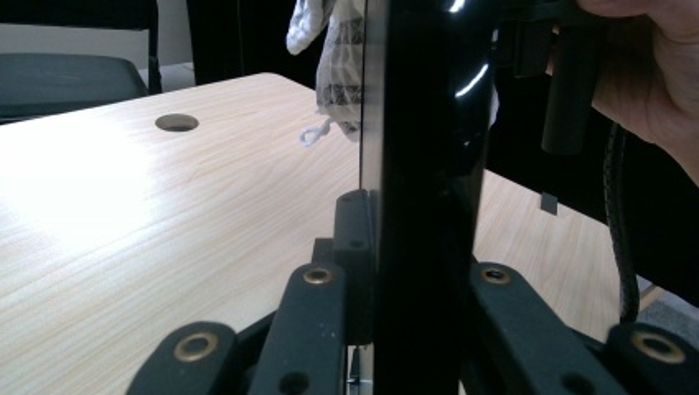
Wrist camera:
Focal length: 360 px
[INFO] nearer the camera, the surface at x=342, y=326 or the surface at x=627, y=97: The surface at x=342, y=326
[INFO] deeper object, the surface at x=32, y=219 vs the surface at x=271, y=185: The surface at x=271, y=185
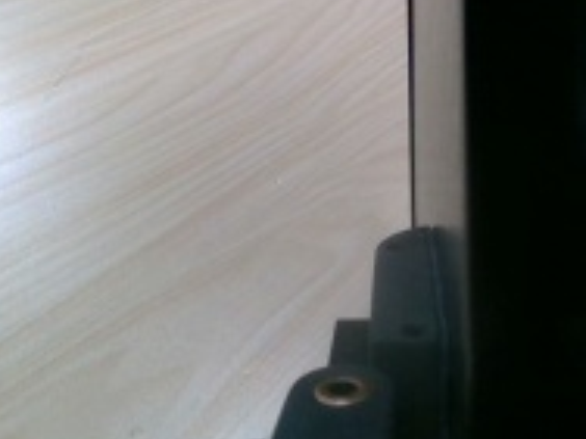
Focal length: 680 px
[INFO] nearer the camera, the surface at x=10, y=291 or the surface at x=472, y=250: The surface at x=472, y=250
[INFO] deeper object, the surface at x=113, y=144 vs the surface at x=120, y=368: The surface at x=113, y=144
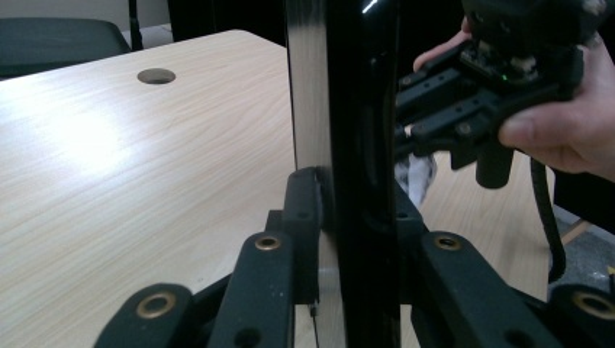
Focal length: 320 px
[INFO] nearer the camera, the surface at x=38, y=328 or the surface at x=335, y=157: The surface at x=335, y=157
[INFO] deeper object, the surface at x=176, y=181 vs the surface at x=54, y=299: The surface at x=176, y=181
